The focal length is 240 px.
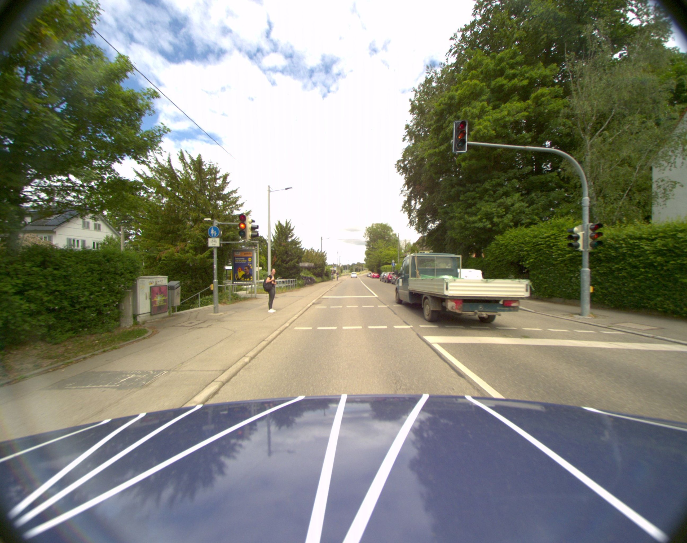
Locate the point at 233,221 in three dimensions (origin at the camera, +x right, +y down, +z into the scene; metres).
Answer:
(-5.53, -2.61, 11.97)

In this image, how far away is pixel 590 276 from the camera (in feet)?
31.5

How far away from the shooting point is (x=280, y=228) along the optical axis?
23.9 meters

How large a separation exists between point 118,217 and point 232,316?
14.9 ft

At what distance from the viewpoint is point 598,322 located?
7904 millimetres

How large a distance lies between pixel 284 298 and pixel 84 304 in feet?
32.8

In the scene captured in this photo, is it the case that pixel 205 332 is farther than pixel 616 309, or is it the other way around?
pixel 616 309

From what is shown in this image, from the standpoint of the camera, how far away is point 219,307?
11.1 metres

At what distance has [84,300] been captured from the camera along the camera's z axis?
5245 mm

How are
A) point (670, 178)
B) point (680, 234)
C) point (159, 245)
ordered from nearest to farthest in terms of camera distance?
point (680, 234)
point (159, 245)
point (670, 178)

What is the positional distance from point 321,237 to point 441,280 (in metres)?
44.6

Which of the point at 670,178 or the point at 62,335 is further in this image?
the point at 670,178

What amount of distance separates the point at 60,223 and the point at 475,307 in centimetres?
897

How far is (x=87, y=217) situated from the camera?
18.4 feet

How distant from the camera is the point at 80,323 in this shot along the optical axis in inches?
212

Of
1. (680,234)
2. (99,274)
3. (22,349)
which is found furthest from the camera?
(680,234)

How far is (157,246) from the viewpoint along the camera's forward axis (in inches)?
430

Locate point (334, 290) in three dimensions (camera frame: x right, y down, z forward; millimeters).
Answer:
(-963, 1461, 21446)

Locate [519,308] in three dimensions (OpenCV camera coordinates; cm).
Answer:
(343, 67, 474)

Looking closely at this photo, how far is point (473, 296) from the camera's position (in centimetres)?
470

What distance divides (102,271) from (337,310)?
24.4ft

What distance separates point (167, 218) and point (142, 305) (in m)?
5.66

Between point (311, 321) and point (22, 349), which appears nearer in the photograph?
point (22, 349)
